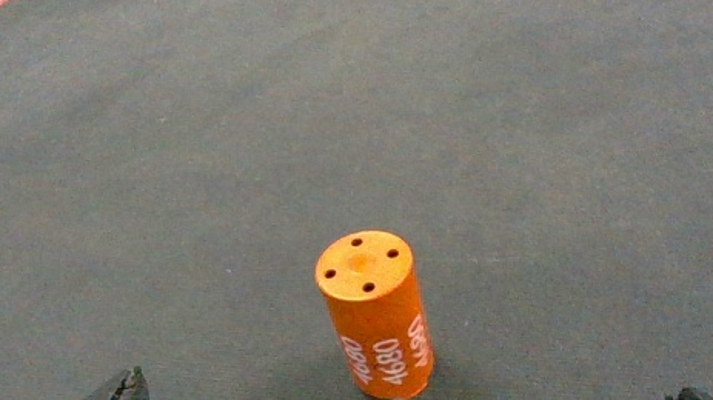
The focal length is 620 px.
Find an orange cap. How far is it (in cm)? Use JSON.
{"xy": [367, 274], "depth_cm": 27.5}
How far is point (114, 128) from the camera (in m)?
0.640
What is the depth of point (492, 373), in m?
0.316
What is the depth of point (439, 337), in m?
0.340
